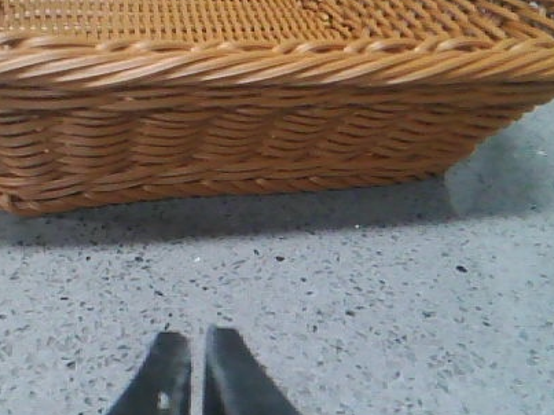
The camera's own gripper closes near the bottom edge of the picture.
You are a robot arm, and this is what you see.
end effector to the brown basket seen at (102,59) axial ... 0.072 metres
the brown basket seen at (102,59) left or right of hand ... Left
